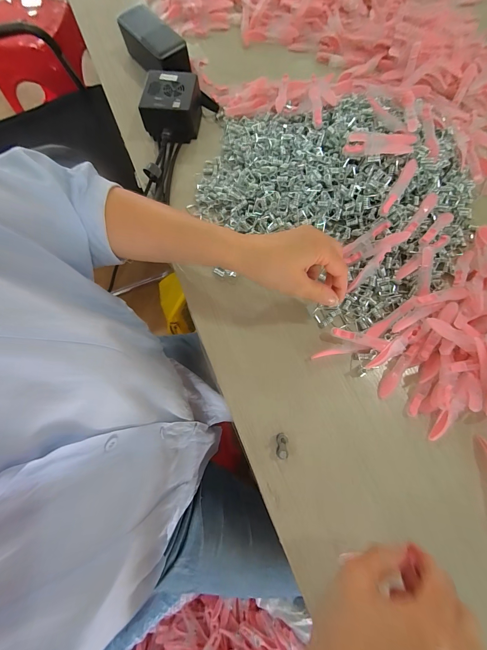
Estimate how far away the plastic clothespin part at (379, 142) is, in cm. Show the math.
Edge pixels: (346, 144), (412, 146)
Real size ~ 8.2 cm
Apparent size = sqrt((412 - 346)**2 + (146 - 144)**2) = 66 px
Focal length ~ 280 px
Distance from the camera = focal length * real size / apparent size = 280 * 8.2 / 66 = 34.8 cm
